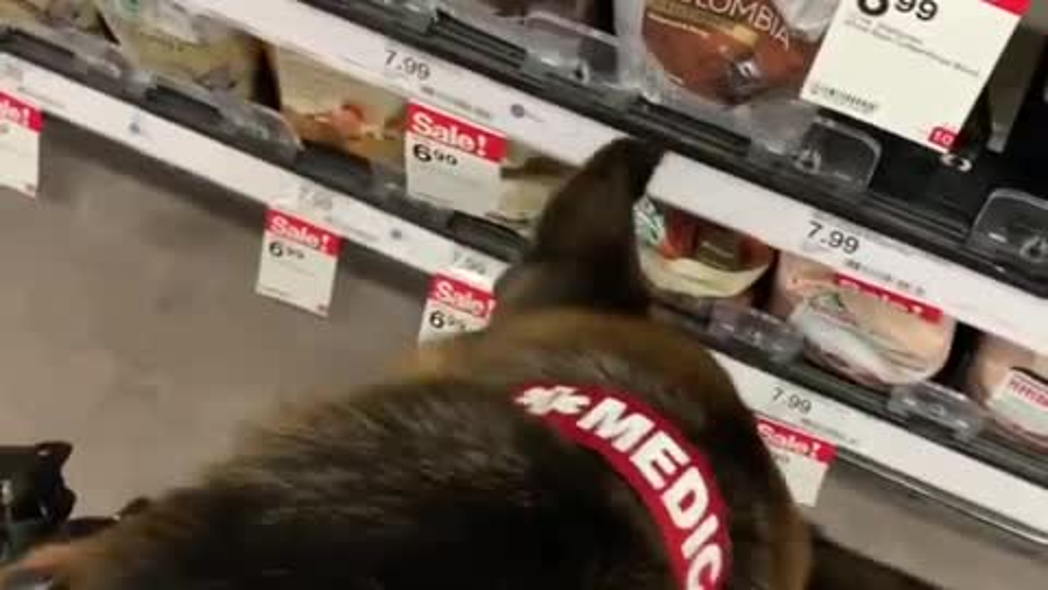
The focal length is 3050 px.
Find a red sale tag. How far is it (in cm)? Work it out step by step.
Position in the image: (453, 160)
Opposite edges: (409, 116), (496, 204)
Apparent size = √((496 − 409)² + (204 − 116)²) = 124 px
True size ≈ 9.0 cm
Distance from the camera = focal length × true size ÷ apparent size = 3050 × 9.0 ÷ 124 = 221.4 cm
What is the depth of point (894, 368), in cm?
223.5
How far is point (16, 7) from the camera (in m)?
2.310
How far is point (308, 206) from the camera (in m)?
2.351
